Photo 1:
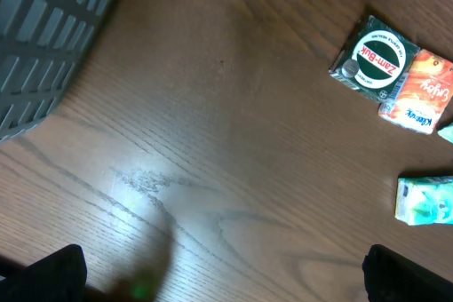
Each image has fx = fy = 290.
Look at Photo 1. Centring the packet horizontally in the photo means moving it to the left.
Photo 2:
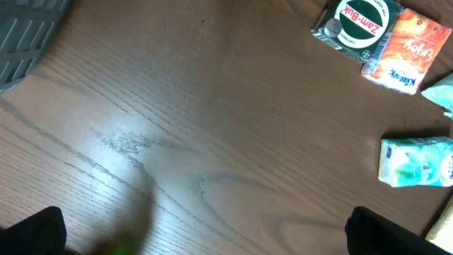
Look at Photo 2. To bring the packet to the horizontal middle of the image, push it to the left.
